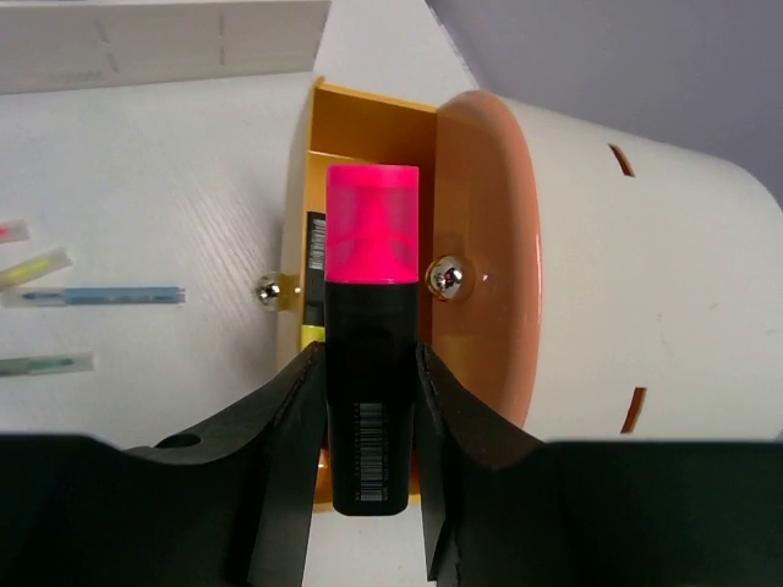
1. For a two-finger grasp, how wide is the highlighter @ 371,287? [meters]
My estimate is 0.026 meters.
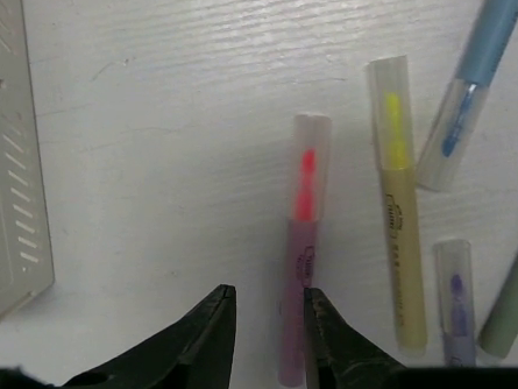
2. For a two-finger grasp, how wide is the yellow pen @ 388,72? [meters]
My estimate is 0.012 meters.
